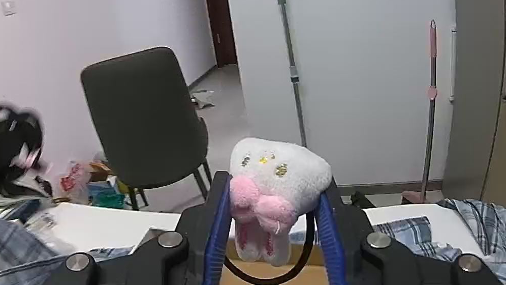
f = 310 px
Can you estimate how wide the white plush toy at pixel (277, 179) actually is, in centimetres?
about 3.1 centimetres
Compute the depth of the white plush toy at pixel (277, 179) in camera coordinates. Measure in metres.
about 0.107 metres
